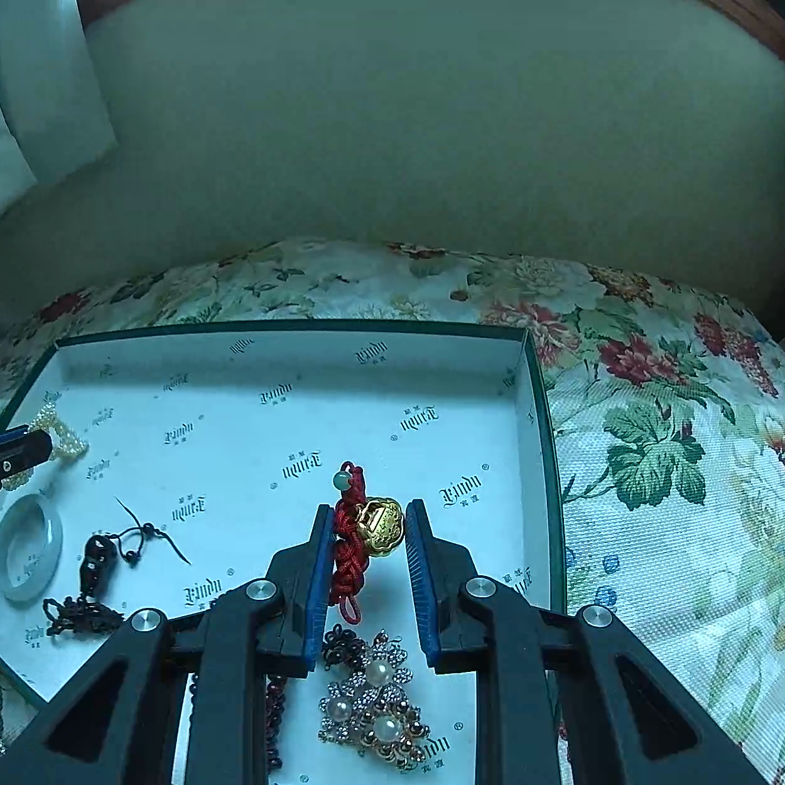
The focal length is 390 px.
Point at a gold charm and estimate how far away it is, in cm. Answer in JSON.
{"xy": [377, 522], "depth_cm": 11.6}
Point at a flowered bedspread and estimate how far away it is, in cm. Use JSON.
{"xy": [681, 471], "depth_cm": 15.0}
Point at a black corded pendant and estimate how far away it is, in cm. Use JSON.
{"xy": [94, 566], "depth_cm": 13.6}
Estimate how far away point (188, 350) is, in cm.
20.9
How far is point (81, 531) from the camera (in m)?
0.16
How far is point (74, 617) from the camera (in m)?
0.12
